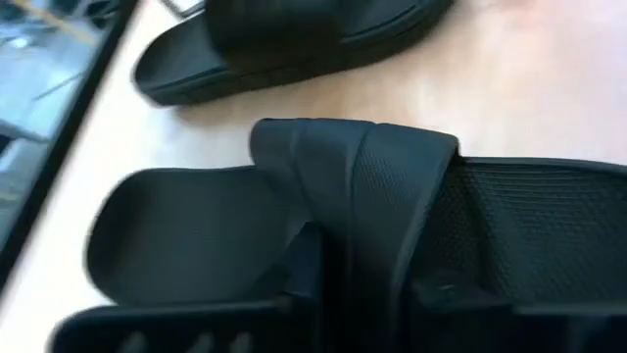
[request] Which way and how far, horizontally and vertically, to line the fingers up with the black slide @ (256, 44)?
[reply] 4.2 centimetres to the left / 6.6 centimetres up
[request] what is distance of the black slide @ (256, 44) to the camera
[reply] 16.9 centimetres
